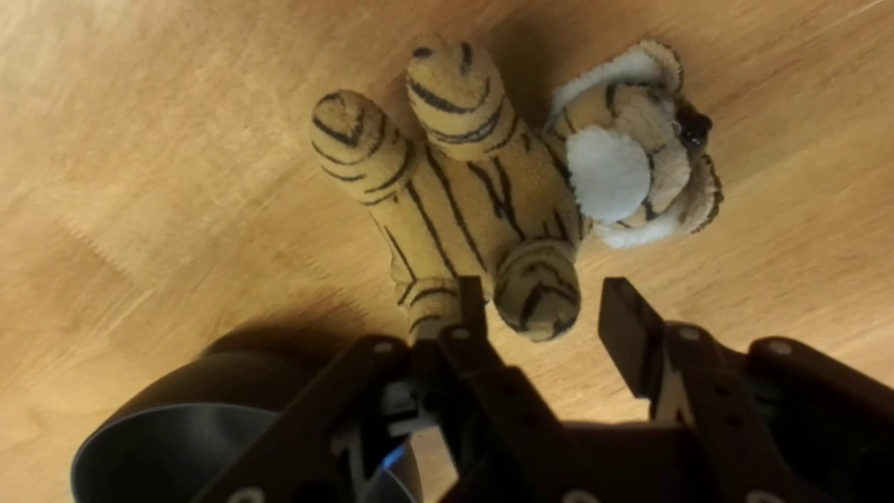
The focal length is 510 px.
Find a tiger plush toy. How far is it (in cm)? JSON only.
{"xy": [489, 198], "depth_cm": 17.6}
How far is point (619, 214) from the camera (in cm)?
17.8
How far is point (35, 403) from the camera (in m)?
0.33
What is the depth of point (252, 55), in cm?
20.8
